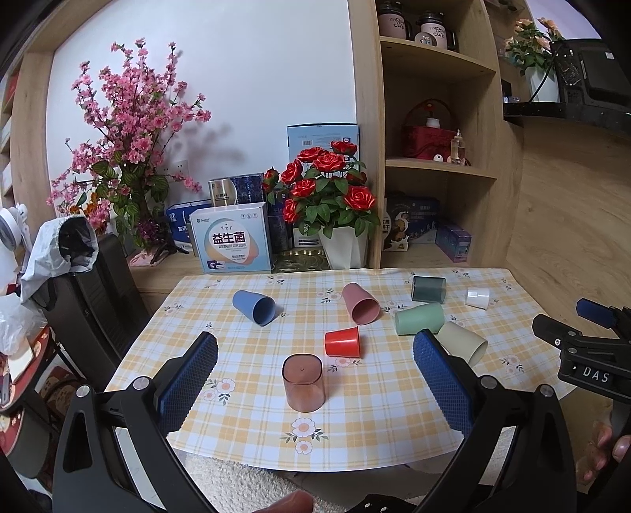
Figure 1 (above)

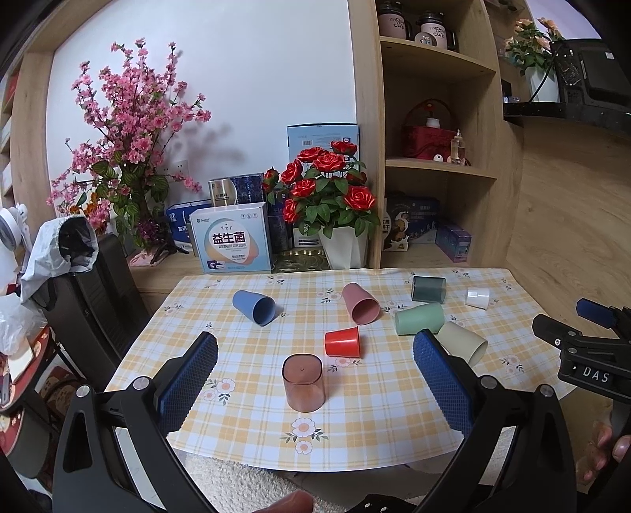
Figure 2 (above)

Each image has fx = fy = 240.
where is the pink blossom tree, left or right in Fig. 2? left
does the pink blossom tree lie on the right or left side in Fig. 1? left
